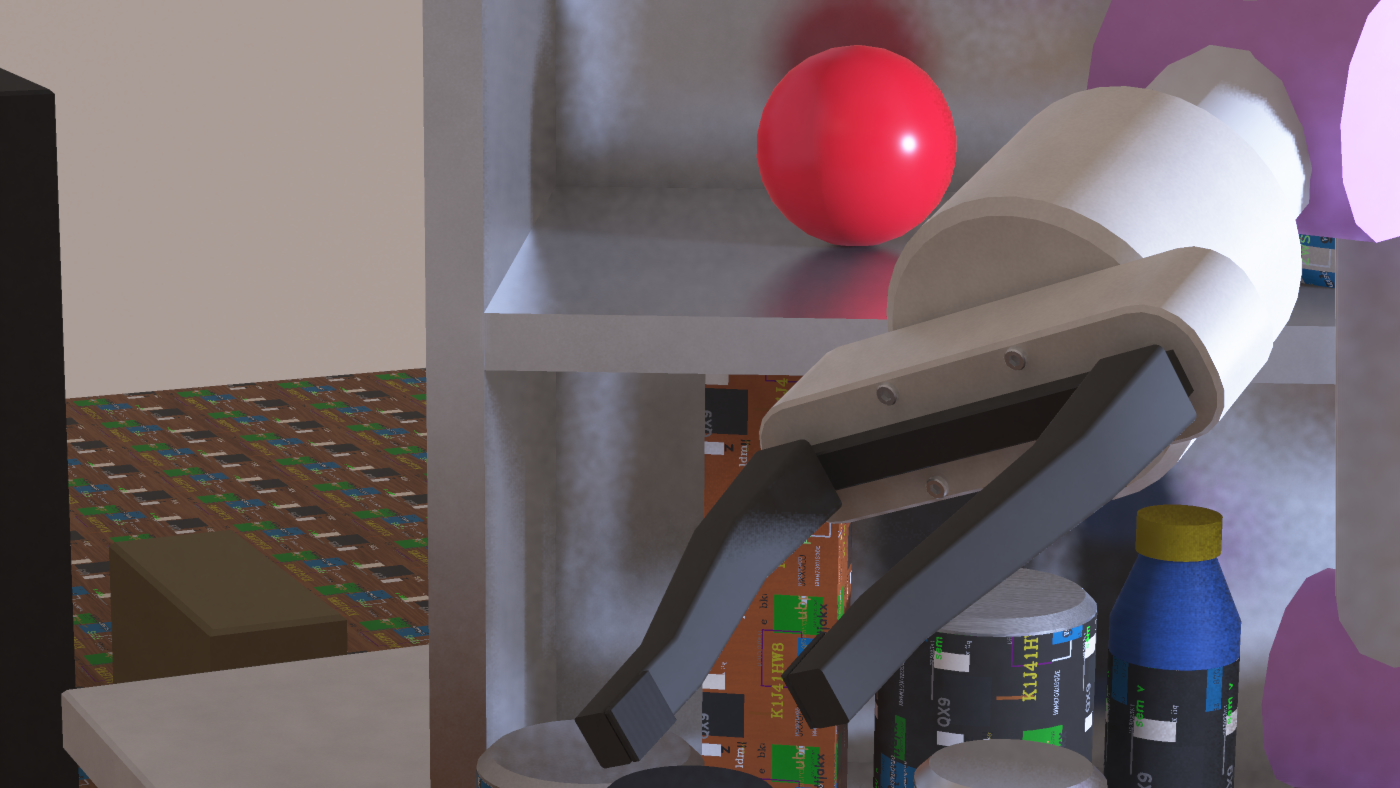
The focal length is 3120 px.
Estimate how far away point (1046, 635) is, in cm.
102.2
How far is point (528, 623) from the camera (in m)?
1.088
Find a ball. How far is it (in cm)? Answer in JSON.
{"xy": [856, 145], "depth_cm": 100.7}
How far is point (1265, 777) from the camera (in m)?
1.203
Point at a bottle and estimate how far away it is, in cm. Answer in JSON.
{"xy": [1173, 658], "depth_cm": 108.9}
